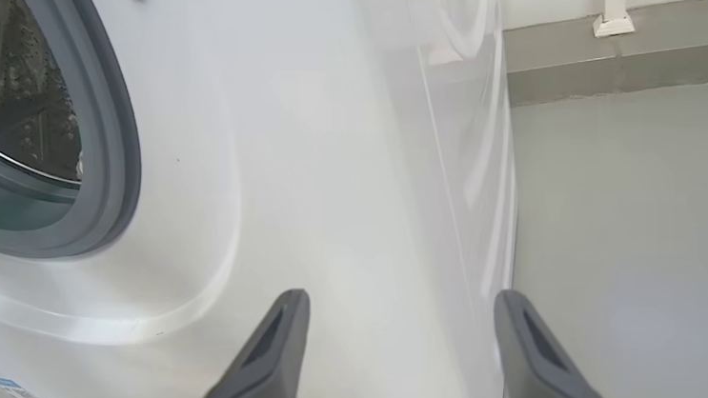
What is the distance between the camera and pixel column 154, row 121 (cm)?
23.0 cm
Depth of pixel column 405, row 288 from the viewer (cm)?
22.4 cm
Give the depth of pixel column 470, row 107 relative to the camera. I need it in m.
0.300 m
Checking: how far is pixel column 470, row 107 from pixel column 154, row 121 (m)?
0.185 m
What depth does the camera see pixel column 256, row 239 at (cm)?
23.5 cm
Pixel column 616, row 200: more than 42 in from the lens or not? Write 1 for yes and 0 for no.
0
